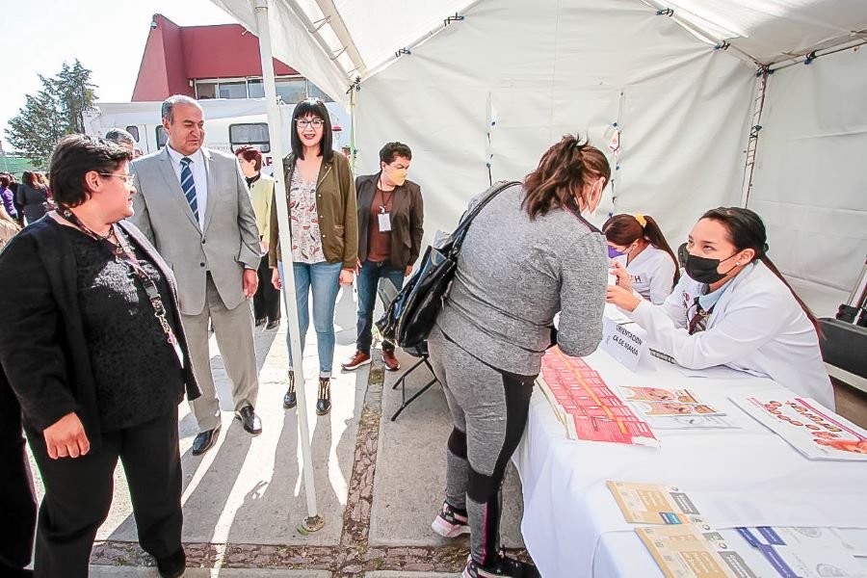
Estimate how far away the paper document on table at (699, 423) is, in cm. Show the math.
Opposite edges: (648, 423), (736, 421)
Real span: about 25.9 cm
Apparent span = sqrt((736 - 648)^2 + (423 - 421)^2) = 88 px
Focal length: about 450 px
Depth = focal length * real span / apparent span = 450 * 25.9 / 88 = 132.4 cm
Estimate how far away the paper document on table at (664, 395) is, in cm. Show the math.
Opposite edges: (621, 392), (695, 396)
Real span: about 25.1 cm
Apparent span = sqrt((695 - 621)^2 + (396 - 392)^2) = 74 px
Depth = focal length * real span / apparent span = 450 * 25.1 / 74 = 152.6 cm
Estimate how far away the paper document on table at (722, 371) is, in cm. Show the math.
Opposite edges: (683, 374), (764, 375)
Real span: about 31.0 cm
Apparent span = sqrt((764 - 683)^2 + (375 - 374)^2) = 81 px
Depth = focal length * real span / apparent span = 450 * 31.0 / 81 = 172.2 cm
